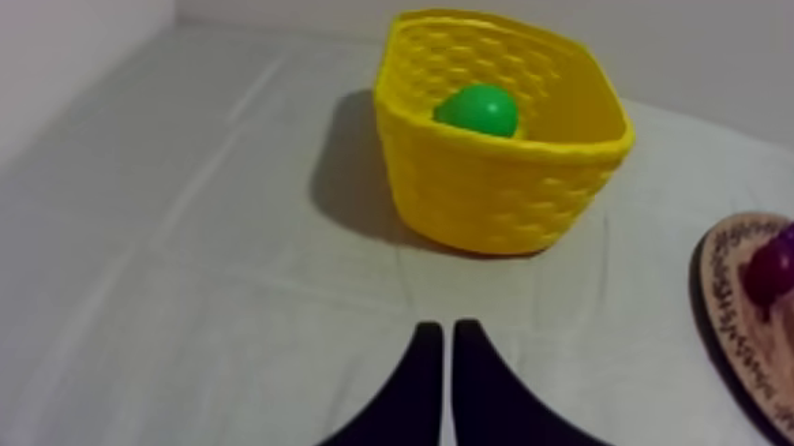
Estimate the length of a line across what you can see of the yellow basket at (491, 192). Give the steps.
Actual size ≈ 16.8 cm
Edge pixels: (376, 104), (614, 170)
Size in the image = √((614 − 376)² + (170 − 104)²) = 247 px
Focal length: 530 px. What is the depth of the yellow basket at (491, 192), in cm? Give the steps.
Depth = focal length × actual size ÷ size in the image = 530 × 16.8 ÷ 247 = 36.0 cm
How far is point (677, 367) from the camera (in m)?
0.354
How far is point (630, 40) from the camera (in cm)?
62.6
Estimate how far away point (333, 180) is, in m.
0.447
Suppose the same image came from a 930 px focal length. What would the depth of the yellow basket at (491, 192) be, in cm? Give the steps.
Depth = focal length × actual size ÷ size in the image = 930 × 16.8 ÷ 247 = 63.3 cm
